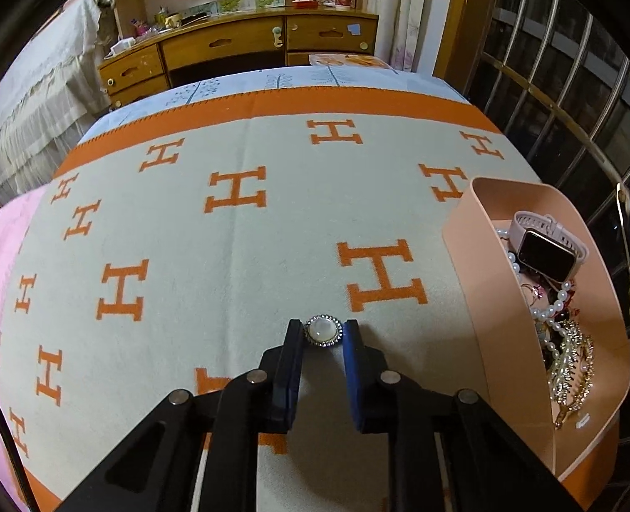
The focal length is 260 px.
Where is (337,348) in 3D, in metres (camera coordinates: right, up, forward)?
(0.011, -0.047, 0.124)

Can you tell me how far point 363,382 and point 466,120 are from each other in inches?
13.38

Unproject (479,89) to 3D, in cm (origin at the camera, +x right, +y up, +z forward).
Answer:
(51.7, 53.5, 55.4)

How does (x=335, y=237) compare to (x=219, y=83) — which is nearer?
(x=335, y=237)

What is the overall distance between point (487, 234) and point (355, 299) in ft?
0.265

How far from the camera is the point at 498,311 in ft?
0.344

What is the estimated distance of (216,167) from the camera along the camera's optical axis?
0.195m

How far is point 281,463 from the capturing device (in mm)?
93

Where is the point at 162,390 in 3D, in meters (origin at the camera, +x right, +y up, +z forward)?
(-0.084, -0.073, 0.108)

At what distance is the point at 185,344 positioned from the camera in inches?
4.84

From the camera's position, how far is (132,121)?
26.8 cm

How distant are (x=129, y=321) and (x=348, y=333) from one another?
0.439ft

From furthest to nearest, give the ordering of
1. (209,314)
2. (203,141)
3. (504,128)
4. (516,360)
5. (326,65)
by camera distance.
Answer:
(504,128) > (326,65) > (203,141) > (209,314) > (516,360)

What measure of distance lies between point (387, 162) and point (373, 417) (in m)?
0.190

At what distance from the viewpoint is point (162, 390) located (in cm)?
10.8

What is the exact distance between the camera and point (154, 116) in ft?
0.869

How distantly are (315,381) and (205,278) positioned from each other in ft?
0.284

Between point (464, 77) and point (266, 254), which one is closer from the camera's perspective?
point (266, 254)

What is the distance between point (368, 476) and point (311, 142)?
243 millimetres

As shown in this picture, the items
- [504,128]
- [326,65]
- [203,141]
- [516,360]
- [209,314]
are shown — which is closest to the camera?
[516,360]

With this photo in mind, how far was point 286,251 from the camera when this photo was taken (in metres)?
0.154

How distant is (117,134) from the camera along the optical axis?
252 mm

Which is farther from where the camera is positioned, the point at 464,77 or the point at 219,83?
the point at 464,77
